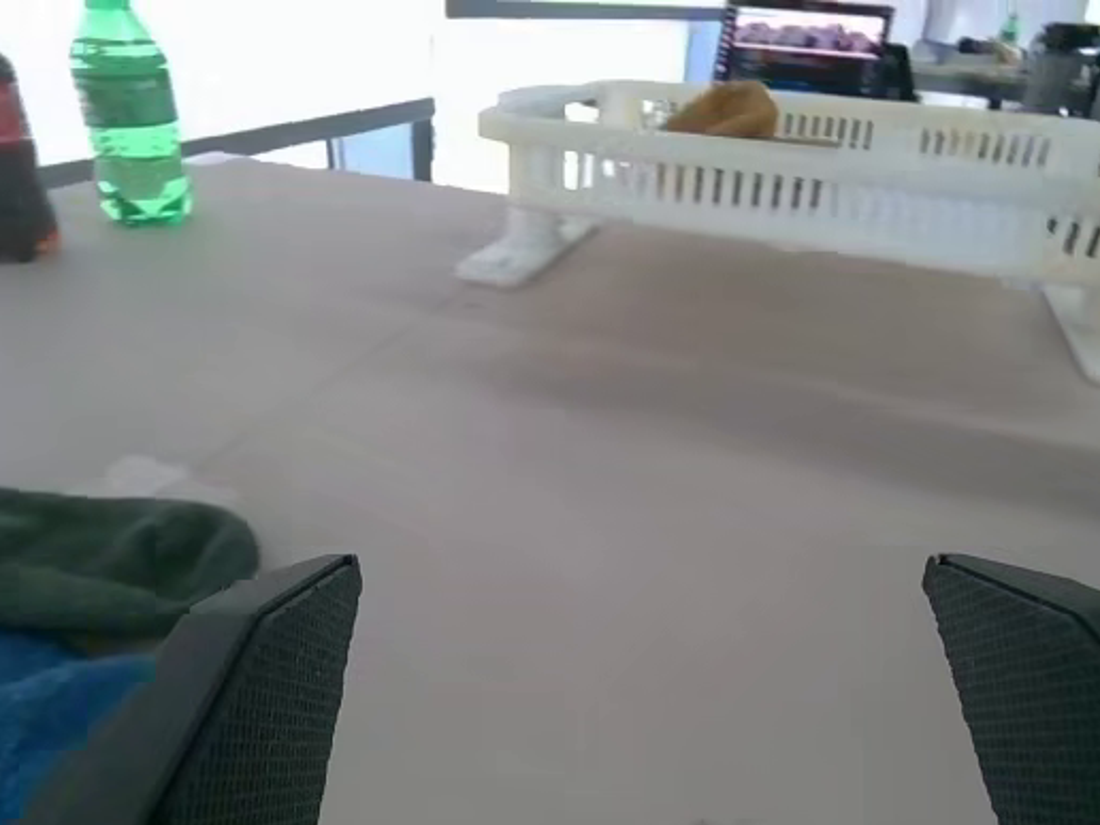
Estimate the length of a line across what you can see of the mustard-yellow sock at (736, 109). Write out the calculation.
True span ≈ 5.8 cm
Edges: (682, 105), (776, 112)
Span in pixels = sqrt((776 - 682)^2 + (112 - 105)^2) = 94 px
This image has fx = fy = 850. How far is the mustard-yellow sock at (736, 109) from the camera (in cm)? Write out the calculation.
Distance from the camera = focal length * true span / span in pixels = 850 * 5.8 / 94 = 52.4 cm
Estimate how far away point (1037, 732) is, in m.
0.080
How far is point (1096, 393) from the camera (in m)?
0.415
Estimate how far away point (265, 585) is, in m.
0.087
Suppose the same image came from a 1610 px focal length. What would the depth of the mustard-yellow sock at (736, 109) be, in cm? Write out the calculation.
Distance from the camera = focal length * true span / span in pixels = 1610 * 5.8 / 94 = 99.3 cm
